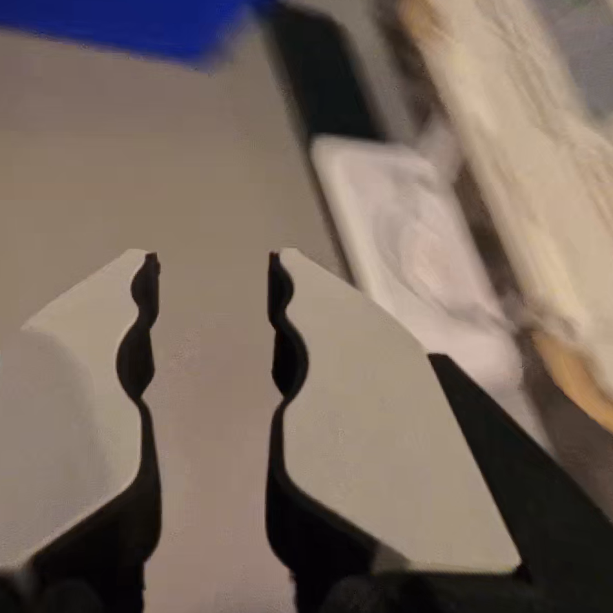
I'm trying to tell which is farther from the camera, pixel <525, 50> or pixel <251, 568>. Pixel <525, 50>.
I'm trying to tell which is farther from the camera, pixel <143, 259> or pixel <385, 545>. Pixel <143, 259>.
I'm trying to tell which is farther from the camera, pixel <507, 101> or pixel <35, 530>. Pixel <507, 101>.
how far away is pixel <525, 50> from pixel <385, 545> 37.9 centimetres.
